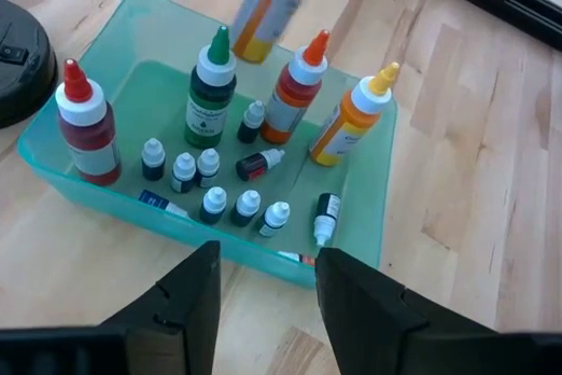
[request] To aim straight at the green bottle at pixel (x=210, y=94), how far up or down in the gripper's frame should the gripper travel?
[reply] Around 0.039 metres up, I think.
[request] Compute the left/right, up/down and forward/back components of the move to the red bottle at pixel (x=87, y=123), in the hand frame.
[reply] About 0.104 metres left, 0.026 metres up and 0.118 metres forward.
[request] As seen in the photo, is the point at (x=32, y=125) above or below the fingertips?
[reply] In the photo, the point at (x=32, y=125) is above the fingertips.
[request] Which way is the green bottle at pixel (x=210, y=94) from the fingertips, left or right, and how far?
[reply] Around 0.033 metres left.
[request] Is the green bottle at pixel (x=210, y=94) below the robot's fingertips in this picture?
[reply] No.
